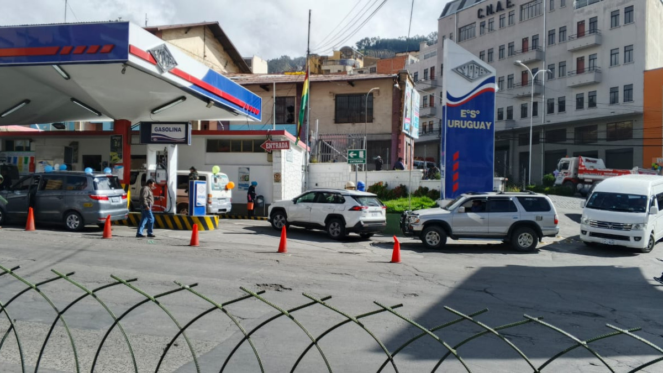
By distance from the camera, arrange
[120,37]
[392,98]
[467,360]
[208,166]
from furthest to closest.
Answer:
[392,98] → [208,166] → [120,37] → [467,360]

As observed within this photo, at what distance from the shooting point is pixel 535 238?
16.4m

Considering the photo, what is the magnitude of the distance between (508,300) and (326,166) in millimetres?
18872

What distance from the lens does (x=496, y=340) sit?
7027 millimetres

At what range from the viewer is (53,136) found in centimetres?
2606

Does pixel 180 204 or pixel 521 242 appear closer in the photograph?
pixel 521 242

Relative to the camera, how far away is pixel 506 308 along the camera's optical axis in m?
8.86

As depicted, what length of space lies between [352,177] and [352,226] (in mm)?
9887

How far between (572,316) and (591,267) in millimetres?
6052

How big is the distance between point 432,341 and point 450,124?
48.4 feet

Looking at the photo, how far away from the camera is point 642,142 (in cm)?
4603

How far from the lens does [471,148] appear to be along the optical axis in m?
20.6

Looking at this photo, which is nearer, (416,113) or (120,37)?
(120,37)

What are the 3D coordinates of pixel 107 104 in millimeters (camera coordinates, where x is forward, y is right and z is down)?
(19438, -8123, -2965)

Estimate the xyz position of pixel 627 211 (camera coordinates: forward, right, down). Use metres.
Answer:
(16.94, 9.35, 0.80)

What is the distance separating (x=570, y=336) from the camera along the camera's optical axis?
299 centimetres

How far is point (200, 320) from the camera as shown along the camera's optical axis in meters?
7.61

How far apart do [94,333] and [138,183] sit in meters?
16.5

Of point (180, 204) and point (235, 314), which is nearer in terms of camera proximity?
point (235, 314)

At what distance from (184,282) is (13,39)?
10.5m

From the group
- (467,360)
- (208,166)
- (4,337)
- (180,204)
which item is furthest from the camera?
(208,166)

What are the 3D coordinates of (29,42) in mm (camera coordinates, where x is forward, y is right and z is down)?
(15422, -8702, -4132)

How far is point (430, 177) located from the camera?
91.5ft
